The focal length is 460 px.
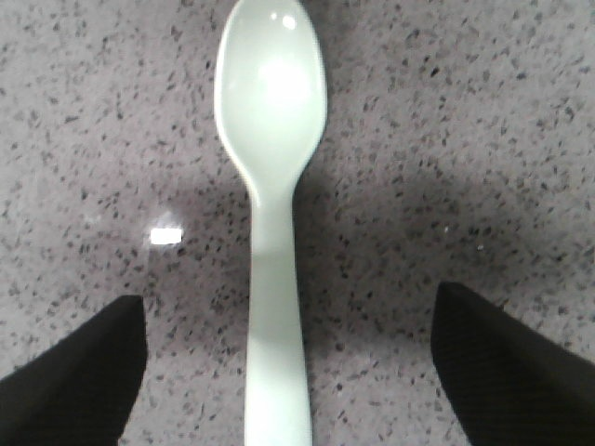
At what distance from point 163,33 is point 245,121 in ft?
0.126

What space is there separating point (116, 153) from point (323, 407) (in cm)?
10.5

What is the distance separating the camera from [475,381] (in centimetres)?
10.0

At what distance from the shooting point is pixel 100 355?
95 millimetres

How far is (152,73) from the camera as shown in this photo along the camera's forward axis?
0.142 meters

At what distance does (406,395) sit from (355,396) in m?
0.017

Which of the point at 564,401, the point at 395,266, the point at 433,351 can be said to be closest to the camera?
the point at 564,401

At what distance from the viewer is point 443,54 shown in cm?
13.8

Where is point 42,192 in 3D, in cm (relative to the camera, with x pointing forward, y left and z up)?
(14.7, 7.8, 0.3)

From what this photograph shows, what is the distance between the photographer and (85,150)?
145 mm

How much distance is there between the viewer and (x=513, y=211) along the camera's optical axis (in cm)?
14.3

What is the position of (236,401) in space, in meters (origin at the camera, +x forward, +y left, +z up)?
(0.153, 0.017, -0.065)

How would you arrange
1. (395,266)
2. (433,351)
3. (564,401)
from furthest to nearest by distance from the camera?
(395,266) > (433,351) > (564,401)

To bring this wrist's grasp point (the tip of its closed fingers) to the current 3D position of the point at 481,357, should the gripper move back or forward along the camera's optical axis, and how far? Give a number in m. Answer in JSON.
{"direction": "back", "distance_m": 0.023}

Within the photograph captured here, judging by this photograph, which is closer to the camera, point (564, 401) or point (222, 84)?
point (564, 401)

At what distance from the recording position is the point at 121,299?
0.108 m

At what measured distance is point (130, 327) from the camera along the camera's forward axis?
0.110 m

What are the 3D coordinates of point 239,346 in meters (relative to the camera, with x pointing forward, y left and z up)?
(0.150, 0.016, -0.046)

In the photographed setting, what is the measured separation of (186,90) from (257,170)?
34mm

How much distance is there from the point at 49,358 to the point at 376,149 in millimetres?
102

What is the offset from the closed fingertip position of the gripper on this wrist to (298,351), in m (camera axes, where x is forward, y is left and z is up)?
(0.022, -0.003, -0.016)

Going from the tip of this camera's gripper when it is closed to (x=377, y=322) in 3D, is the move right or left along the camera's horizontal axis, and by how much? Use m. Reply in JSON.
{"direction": "right", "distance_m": 0.029}

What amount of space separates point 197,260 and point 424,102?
0.282 feet

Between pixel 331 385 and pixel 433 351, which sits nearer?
pixel 433 351

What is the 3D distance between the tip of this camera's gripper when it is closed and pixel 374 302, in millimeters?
38

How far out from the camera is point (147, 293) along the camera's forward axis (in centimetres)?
14.9

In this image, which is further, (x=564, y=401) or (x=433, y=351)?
(x=433, y=351)
